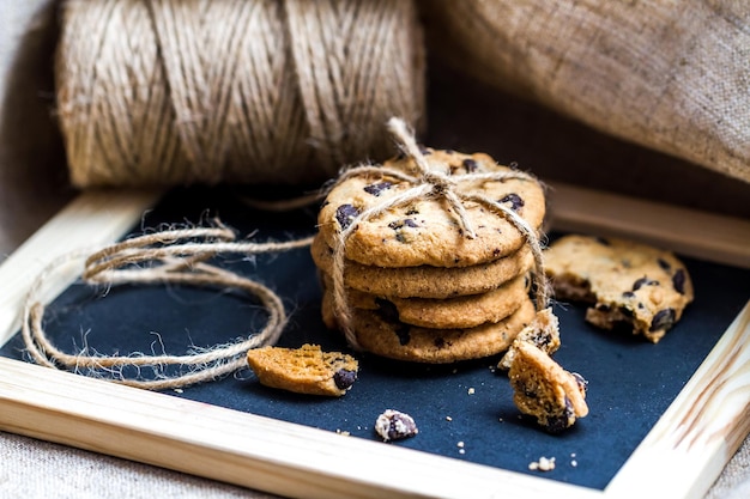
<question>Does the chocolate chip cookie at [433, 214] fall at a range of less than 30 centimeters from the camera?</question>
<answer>No</answer>
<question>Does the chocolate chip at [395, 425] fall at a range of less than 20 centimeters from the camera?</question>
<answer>No</answer>
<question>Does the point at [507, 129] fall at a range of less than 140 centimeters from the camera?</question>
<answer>Yes</answer>
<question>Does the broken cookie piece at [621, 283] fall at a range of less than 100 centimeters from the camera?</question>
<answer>Yes</answer>
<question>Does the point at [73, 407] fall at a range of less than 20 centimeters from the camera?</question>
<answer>No</answer>
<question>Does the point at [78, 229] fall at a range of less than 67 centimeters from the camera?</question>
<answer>Yes</answer>
